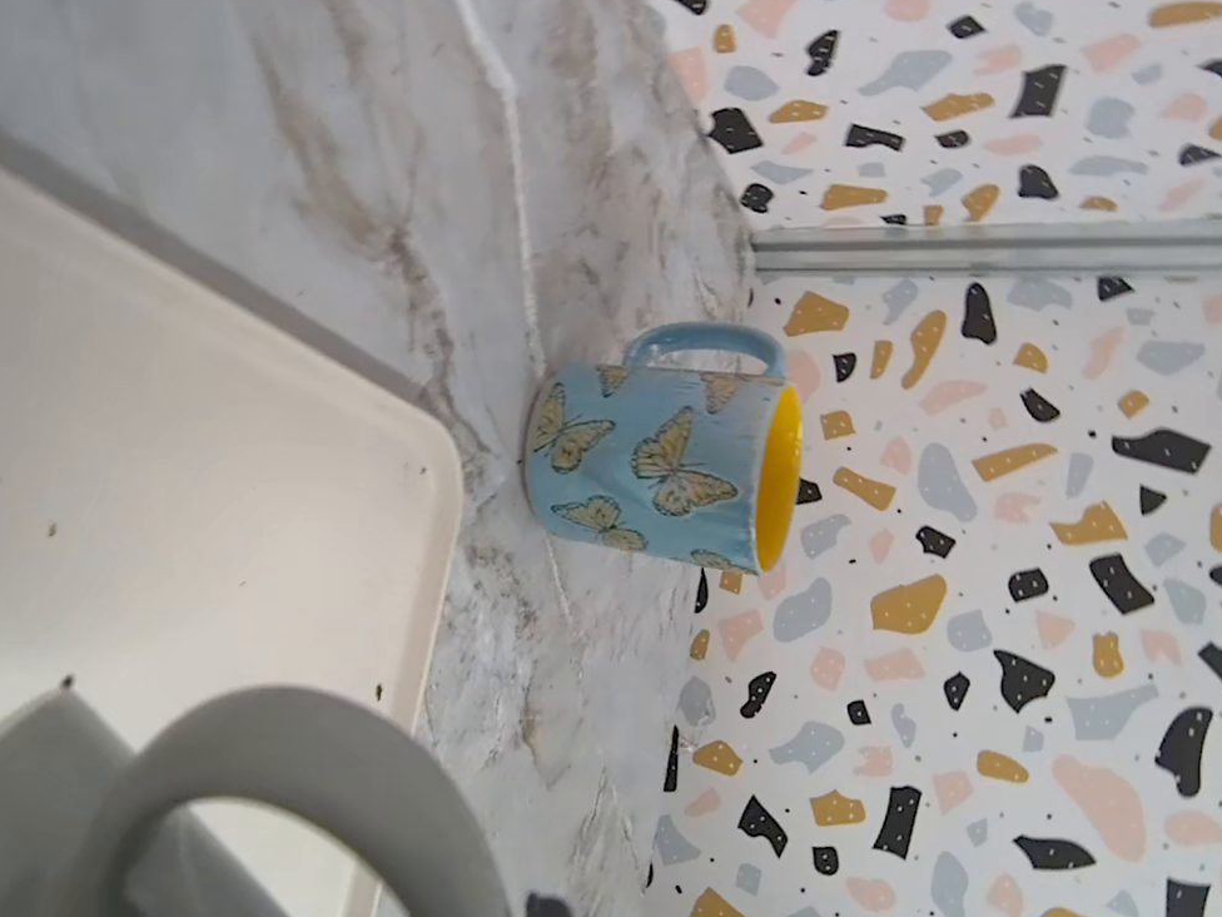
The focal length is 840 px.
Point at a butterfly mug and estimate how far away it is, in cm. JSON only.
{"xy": [664, 455], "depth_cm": 37.1}
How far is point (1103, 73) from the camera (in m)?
0.507
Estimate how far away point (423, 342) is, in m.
0.334
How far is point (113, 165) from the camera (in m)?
0.212
